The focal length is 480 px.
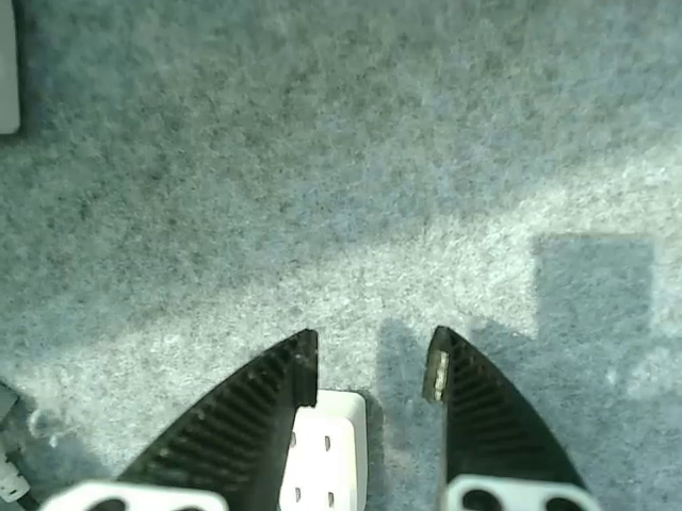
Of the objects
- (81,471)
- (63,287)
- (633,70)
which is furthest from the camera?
(81,471)

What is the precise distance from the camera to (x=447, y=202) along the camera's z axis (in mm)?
158

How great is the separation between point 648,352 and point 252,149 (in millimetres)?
154

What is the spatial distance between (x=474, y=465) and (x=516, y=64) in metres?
0.117

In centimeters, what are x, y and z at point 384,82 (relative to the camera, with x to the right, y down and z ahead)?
(1.0, -5.4, 14.9)

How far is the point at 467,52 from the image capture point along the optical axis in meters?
0.146

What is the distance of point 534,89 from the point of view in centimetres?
14.8

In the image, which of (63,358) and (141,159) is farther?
(63,358)

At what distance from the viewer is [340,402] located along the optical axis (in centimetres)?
17.0

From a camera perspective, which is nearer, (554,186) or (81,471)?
(554,186)

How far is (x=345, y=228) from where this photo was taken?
16.1 centimetres

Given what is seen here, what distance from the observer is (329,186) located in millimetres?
158

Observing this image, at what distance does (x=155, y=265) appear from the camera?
0.551 ft

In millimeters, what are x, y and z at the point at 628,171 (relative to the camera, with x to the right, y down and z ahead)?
(87, -27, 153)

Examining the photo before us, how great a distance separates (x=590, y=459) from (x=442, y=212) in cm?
11.2

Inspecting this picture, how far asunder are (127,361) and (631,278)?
0.592ft

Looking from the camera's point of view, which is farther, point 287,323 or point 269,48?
point 287,323

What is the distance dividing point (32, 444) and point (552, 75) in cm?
23.2

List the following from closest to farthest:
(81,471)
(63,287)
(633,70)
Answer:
(633,70)
(63,287)
(81,471)

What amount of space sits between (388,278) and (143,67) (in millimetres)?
104

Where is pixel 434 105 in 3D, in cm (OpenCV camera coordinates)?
(2.5, -4.7, 15.0)

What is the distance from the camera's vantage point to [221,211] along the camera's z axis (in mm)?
162

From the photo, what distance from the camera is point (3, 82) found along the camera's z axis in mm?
143
